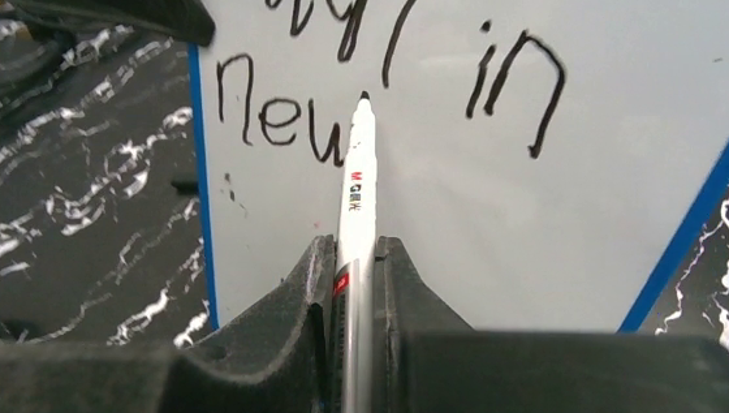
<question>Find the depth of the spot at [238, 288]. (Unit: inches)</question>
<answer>13.0in</answer>
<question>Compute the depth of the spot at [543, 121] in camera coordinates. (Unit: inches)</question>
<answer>7.2in</answer>
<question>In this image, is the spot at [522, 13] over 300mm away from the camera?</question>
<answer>no</answer>
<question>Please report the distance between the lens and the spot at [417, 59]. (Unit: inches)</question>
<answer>7.7in</answer>
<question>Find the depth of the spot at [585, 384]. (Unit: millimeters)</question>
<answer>32mm</answer>
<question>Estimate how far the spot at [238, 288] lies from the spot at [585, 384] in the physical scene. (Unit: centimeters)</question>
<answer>31.3cm</answer>
